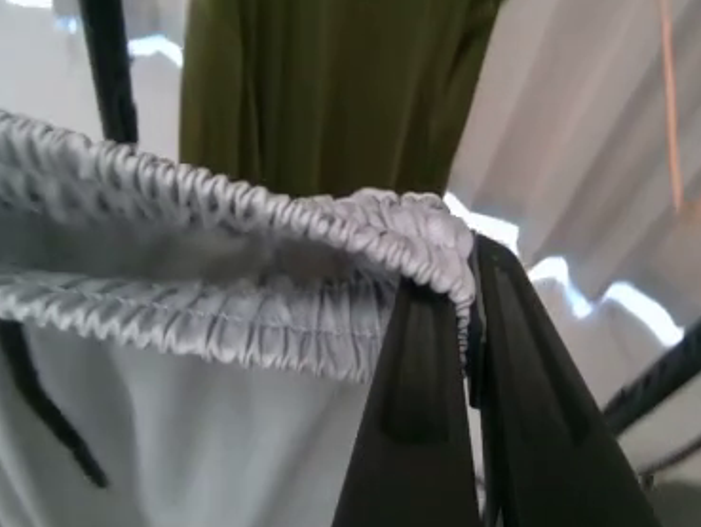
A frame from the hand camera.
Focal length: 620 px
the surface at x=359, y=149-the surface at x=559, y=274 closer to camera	surface at x=359, y=149
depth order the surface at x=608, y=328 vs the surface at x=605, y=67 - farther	surface at x=608, y=328
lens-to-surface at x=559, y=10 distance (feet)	3.7
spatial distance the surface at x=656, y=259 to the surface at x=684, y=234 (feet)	0.3
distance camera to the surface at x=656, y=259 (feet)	4.4
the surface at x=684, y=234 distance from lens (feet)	4.1
